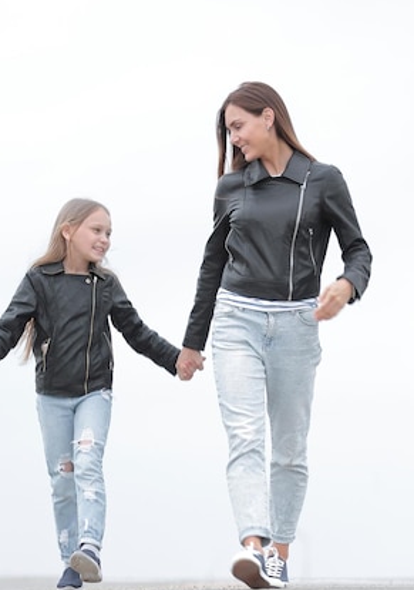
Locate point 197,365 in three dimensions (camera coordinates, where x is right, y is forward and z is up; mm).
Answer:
(-50, 6586, -352)

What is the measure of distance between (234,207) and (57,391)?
1571 mm

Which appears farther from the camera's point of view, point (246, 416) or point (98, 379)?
point (98, 379)

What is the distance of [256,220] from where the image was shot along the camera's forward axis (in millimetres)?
5790

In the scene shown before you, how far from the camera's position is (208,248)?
6.09 metres

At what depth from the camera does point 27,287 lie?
701 centimetres

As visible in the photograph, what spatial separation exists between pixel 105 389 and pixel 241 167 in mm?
1530

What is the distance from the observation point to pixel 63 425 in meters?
6.85

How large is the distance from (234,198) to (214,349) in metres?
0.68

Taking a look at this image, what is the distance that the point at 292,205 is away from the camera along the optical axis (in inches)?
228

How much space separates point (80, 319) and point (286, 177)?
160 centimetres

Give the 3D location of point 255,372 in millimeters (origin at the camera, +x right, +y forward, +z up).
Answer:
(211, 5751, -338)

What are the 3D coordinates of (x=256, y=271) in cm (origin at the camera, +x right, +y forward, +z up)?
(22, 575, 10)

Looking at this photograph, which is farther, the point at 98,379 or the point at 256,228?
the point at 98,379

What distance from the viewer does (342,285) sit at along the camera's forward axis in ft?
18.2

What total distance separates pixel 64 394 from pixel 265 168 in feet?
5.68

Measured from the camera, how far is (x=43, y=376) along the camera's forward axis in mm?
6881

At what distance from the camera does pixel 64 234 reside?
280 inches

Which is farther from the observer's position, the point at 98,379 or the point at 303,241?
the point at 98,379

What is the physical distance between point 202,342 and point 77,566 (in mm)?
1257

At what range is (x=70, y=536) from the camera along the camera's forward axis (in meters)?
6.90
